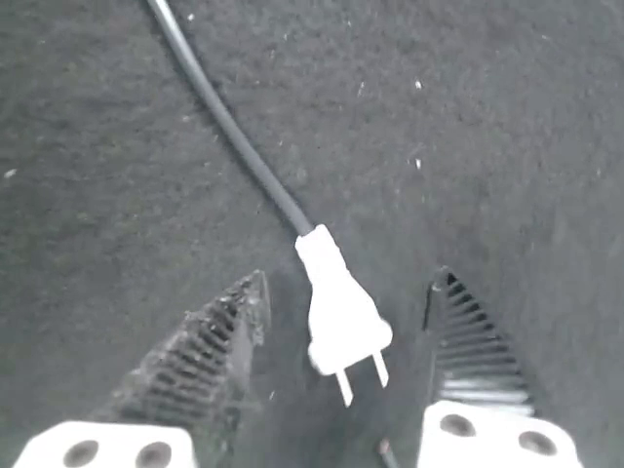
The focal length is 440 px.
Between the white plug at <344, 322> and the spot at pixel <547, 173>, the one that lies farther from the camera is the spot at pixel <547, 173>.
